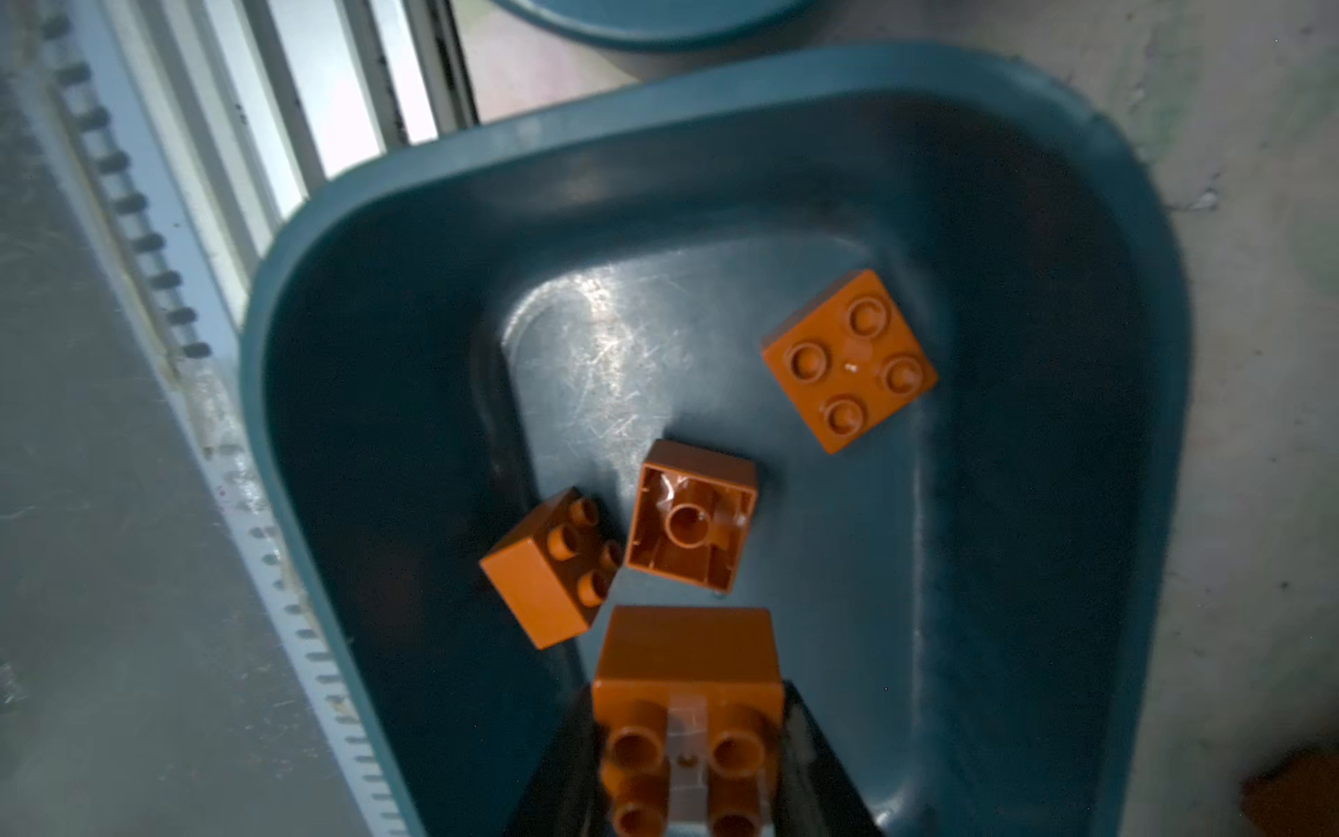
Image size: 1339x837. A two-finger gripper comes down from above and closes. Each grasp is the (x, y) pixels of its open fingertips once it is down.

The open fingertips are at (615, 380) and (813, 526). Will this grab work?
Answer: Yes

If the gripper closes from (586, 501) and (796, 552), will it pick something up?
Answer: No

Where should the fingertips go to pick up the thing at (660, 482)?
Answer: [[610, 476], [780, 525]]

